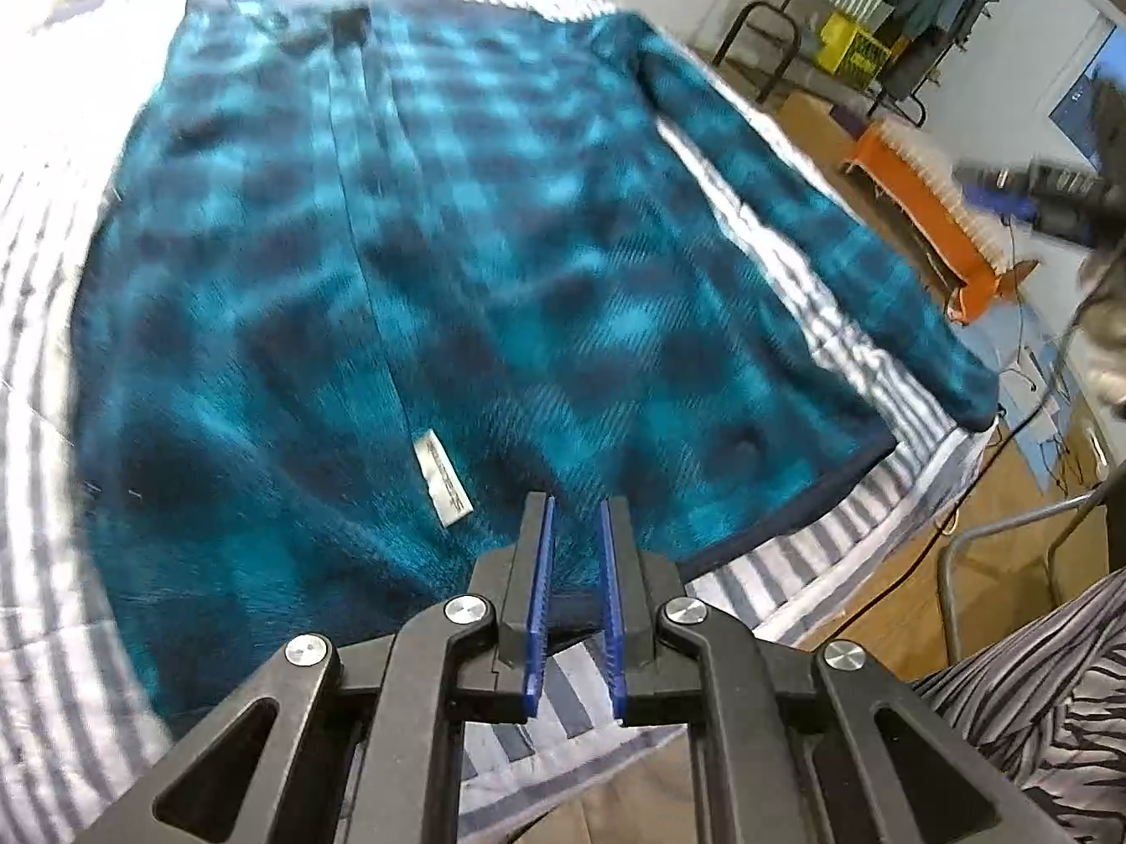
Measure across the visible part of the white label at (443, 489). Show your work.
True size: about 3.1 cm
Edge pixels: (417, 437), (459, 520)
Size in pixels = sqrt((459 - 417)^2 + (520 - 437)^2) = 93 px
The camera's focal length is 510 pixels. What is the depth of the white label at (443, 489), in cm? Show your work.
Distance = focal length * true size / size in pixels = 510 * 3.1 / 93 = 17.0 cm
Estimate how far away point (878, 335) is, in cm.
36.8
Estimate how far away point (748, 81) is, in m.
2.155
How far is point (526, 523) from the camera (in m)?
0.110
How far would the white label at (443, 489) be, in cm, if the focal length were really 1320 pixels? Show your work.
Distance = focal length * true size / size in pixels = 1320 * 3.1 / 93 = 44.0 cm
